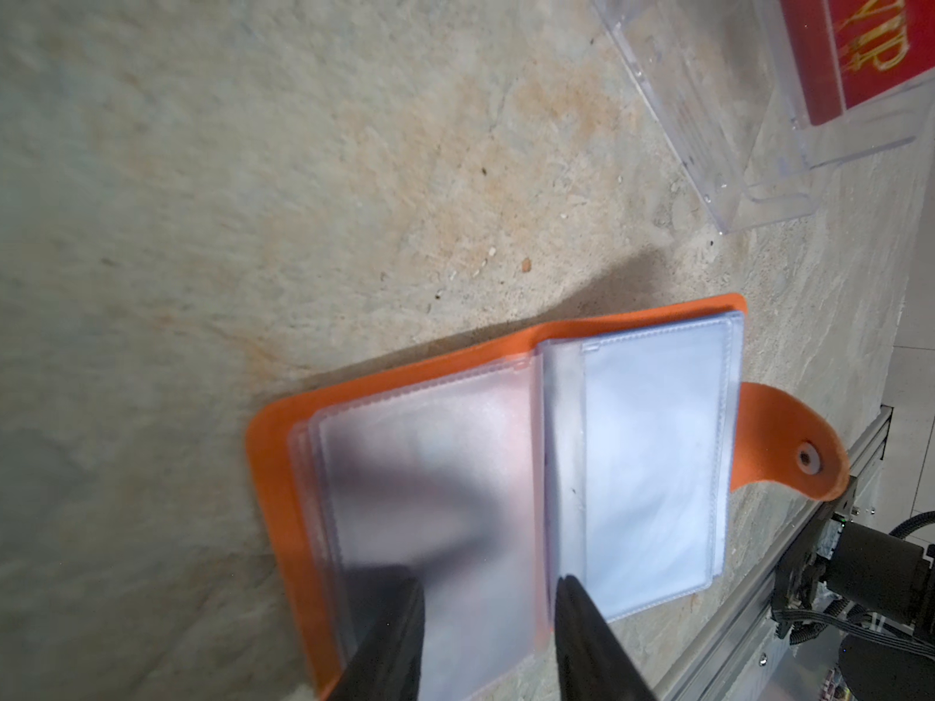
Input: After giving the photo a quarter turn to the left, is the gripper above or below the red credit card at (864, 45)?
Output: Below
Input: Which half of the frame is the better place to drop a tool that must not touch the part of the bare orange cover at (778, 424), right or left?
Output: Left
